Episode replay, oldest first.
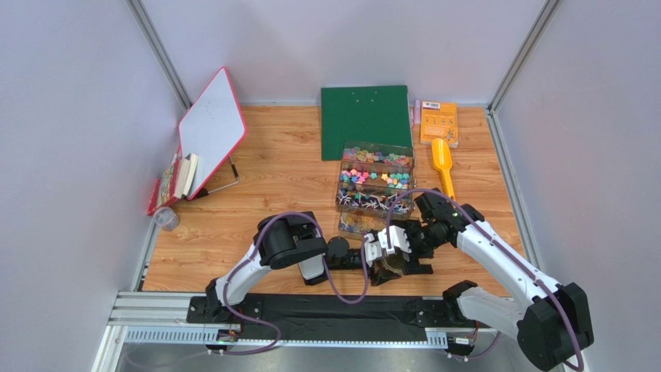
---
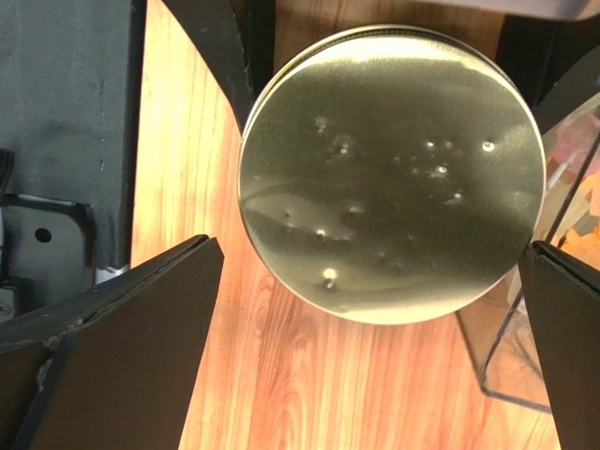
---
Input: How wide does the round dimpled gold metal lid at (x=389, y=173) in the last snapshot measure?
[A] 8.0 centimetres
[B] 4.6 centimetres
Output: [A] 8.0 centimetres
